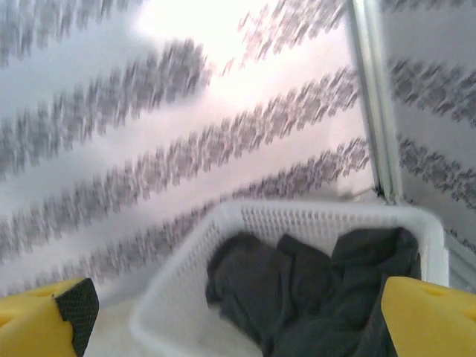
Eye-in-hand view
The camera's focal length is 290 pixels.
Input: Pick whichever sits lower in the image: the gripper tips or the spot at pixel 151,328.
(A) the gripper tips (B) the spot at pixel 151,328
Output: B
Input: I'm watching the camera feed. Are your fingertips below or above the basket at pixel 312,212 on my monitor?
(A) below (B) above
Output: A
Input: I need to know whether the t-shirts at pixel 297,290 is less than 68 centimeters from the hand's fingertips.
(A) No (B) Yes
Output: B
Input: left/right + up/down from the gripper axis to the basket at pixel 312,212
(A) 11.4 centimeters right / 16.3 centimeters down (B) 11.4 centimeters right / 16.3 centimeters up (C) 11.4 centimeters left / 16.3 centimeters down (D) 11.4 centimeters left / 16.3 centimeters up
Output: A
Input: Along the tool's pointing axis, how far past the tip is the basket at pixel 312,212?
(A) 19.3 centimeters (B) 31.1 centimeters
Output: B
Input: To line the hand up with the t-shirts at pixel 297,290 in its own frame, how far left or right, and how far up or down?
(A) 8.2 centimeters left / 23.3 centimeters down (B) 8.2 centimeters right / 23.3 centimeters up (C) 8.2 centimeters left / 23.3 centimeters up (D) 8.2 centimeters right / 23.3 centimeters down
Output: D
